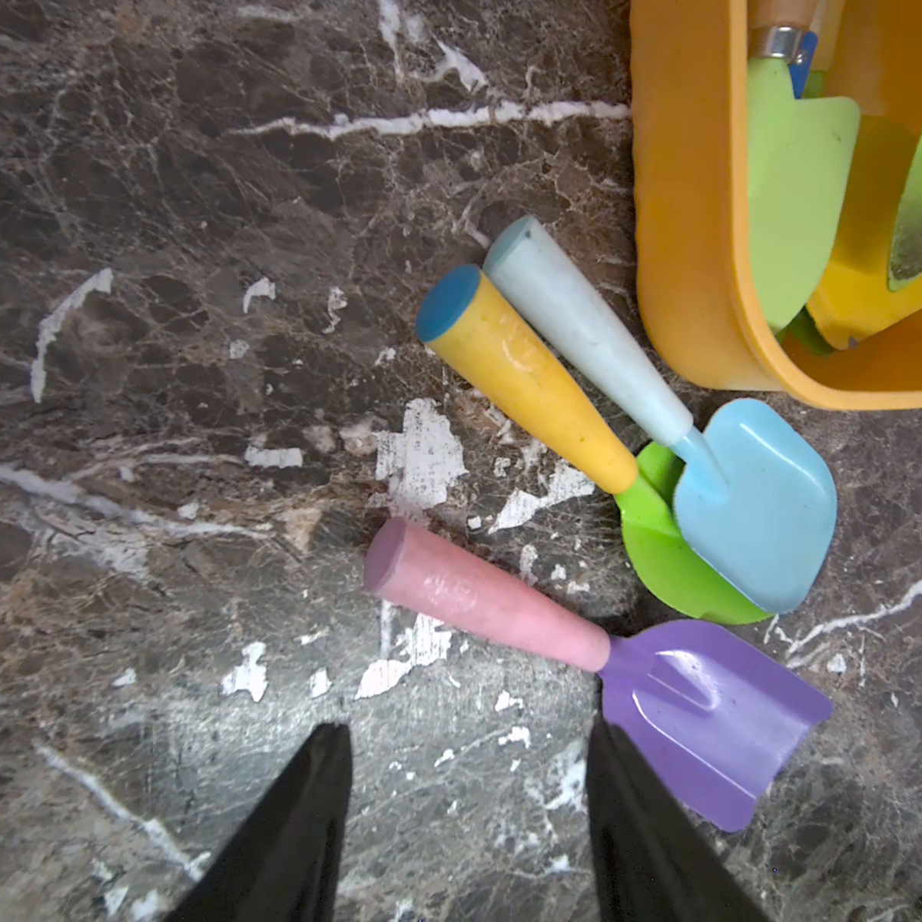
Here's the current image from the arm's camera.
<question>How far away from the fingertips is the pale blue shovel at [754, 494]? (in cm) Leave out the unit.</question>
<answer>18.7</answer>
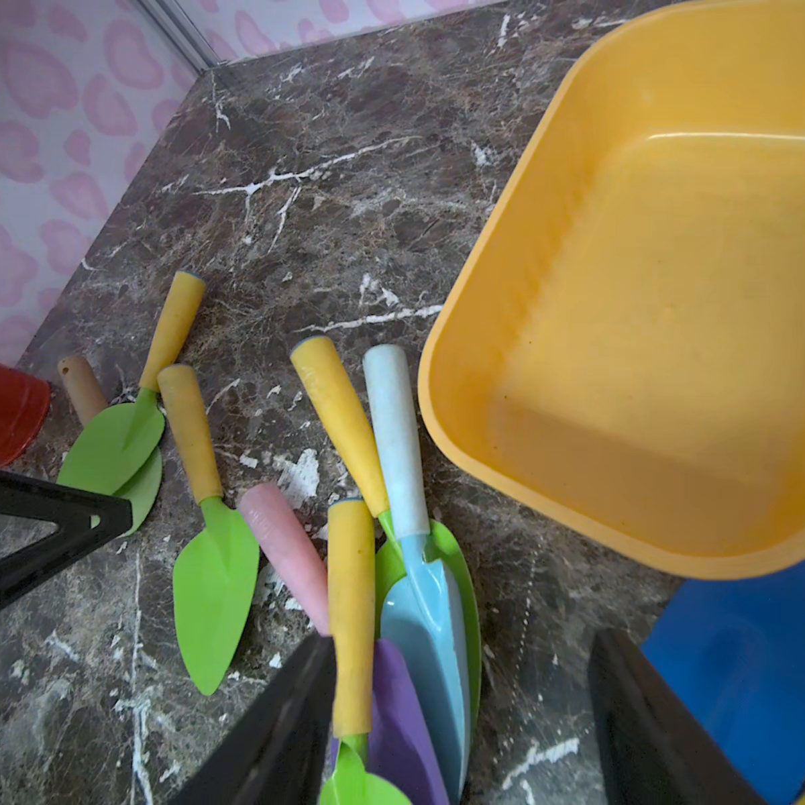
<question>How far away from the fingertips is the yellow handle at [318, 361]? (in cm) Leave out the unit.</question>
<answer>18.7</answer>
